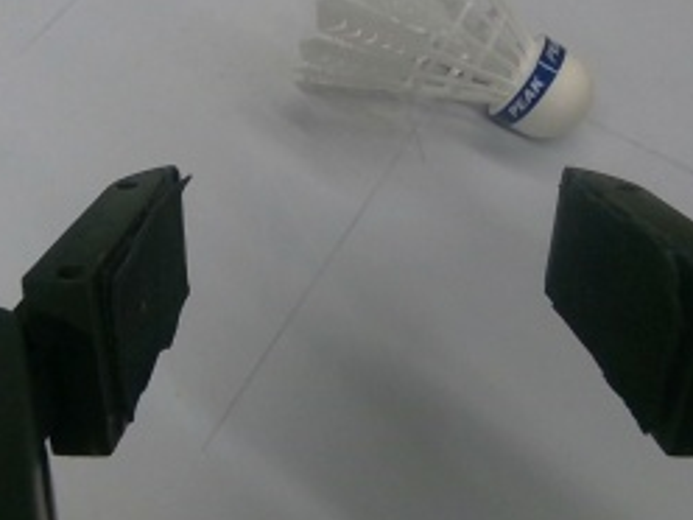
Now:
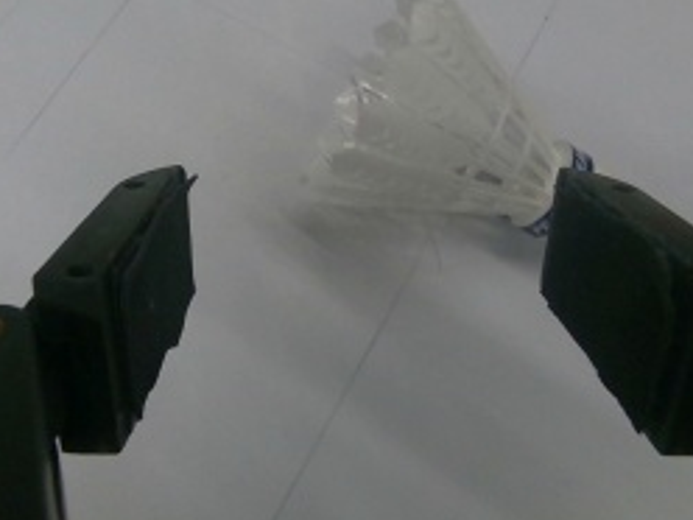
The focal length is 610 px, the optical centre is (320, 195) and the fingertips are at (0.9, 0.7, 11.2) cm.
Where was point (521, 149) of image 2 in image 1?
[489, 41]
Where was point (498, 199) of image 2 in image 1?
[471, 90]
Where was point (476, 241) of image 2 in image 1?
[455, 135]
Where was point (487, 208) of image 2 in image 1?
[462, 98]
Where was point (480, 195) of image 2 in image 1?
[456, 87]
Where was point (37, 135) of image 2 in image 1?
[53, 34]
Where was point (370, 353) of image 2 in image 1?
[354, 228]
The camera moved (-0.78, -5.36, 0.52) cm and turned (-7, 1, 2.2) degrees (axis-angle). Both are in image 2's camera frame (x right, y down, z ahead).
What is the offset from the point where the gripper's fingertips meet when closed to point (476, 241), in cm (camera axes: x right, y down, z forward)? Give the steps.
Same point in image 1: (455, 135)
Lens distortion: small
With the camera's turn undone = (455, 135) rotated by (7, -1, -2.2) degrees = (443, 54)
Disparity in y = 54 - 241 = -187 px
Pixels from centre = 54 - 195 = -141 px
Depth = (focal length * move down - pixels from centre * move ahead) / disparity = (610 * (-5.36) - (-141) * 0.52) / (-187) = (-3269.6 - (-73.32)) / (-187) = -3196.28 / (-187) = 17.1 cm
Right of the camera = (x - centre x) * depth / focal length = (476 - 320) * 17.1 / 610 = 4.4 cm
Down from the camera = (y - centre y) * depth / focal length = (241 - 195) * 17.1 / 610 = 1.3 cm
From the fingertips = (right, down, depth) - fingertips = (4.4, 1.3, 17.1) - (0.9, 0.7, 11.2) = (3.5, 0.6, 5.9) cm
If I closed now, would that point be between the fingertips? no
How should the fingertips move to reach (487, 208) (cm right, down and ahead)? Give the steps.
Same point in image 1: (462, 98)
Lens distortion: small
With the camera's turn undone = (462, 98) rotated by (7, -1, -2.2) degrees = (449, 15)
Disparity in y = 15 - 208 = -193 px
Pixels from centre = 15 - 195 = -180 px
Depth = (focal length * move down - pixels from centre * move ahead) / disparity = (610 * (-5.36) - (-180) * 0.52) / (-193) = (-3269.6 - (-93.6)) / (-193) = -3176 / (-193) = 16.5 cm
Right of the camera = (x - centre x) * depth / focal length = (487 - 320) * 16.5 / 610 = 4.5 cm
Down from the camera = (y - centre y) * depth / focal length = (208 - 195) * 16.5 / 610 = 0.4 cm
From the fingertips = (right, down, depth) - fingertips = (4.5, 0.4, 16.5) - (0.9, 0.7, 11.2) = (3.6, -0.3, 5.3) cm
If I closed now, would that point be between the fingertips? no
